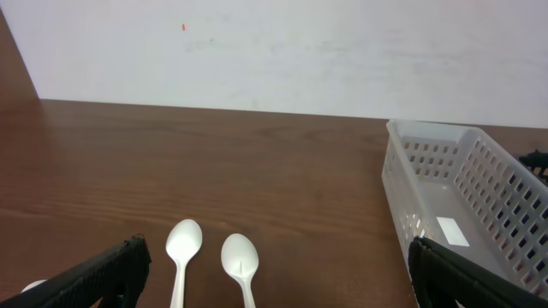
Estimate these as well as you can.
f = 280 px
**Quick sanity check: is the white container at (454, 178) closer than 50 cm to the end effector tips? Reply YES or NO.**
YES

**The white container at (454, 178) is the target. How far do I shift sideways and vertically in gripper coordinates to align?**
right: 25.1 cm, down: 13.0 cm

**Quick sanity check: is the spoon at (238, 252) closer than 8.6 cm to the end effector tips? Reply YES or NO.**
NO

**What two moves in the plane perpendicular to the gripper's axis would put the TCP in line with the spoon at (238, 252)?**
left: 3.9 cm, down: 14.8 cm

